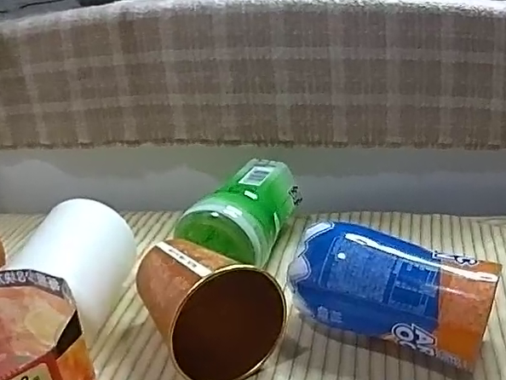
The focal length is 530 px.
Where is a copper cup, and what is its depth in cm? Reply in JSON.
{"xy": [219, 313], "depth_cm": 29.7}
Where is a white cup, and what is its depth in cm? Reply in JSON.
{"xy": [82, 244], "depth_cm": 32.0}
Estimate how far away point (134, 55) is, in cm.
43.9
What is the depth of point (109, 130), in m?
0.479
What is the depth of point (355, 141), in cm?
43.1
